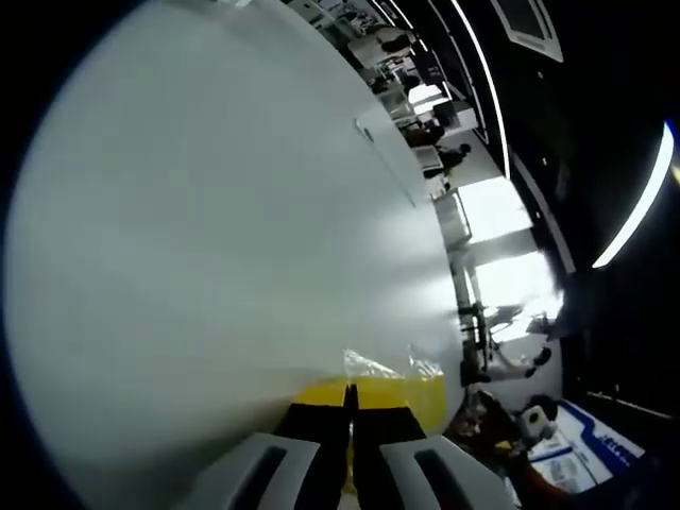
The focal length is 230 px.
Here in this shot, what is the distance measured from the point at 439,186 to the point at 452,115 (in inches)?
61.01

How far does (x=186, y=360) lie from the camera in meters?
0.076

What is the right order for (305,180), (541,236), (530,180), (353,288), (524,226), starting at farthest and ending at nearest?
(524,226), (541,236), (530,180), (353,288), (305,180)

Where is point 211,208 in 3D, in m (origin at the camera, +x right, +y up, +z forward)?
(-0.078, 0.038, 0.104)

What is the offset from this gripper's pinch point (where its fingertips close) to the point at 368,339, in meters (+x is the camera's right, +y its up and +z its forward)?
(0.018, -0.009, 0.085)

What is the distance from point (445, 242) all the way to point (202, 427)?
164.7cm

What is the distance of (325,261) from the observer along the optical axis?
0.599ft

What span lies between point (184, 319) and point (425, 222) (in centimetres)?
66.3

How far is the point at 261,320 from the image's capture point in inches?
4.67

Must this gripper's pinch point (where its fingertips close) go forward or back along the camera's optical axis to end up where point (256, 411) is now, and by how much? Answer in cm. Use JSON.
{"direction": "back", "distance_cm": 2.7}

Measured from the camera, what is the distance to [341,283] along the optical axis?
0.639 feet

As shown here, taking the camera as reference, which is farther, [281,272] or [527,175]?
[527,175]

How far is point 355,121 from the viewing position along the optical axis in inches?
14.05

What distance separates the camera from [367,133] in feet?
1.287

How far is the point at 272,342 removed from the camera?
121 mm

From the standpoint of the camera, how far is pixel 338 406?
84mm

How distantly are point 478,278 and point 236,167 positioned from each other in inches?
193.07

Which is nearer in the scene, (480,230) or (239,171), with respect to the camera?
(239,171)

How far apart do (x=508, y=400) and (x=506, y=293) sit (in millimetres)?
2120

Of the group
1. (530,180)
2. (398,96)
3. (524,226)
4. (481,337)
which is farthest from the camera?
(524,226)

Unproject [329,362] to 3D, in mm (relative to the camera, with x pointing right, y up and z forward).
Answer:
(-16, -63, 157)

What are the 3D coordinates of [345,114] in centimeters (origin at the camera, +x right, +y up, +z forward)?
(-1.1, 29.4, 32.7)

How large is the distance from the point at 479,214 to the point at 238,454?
5.540 m

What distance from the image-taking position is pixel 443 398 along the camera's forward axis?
0.249m

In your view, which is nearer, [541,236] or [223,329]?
[223,329]

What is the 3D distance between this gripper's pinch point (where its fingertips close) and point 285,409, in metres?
0.047

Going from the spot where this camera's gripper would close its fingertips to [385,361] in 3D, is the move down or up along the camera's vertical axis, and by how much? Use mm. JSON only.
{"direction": "down", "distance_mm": 39}
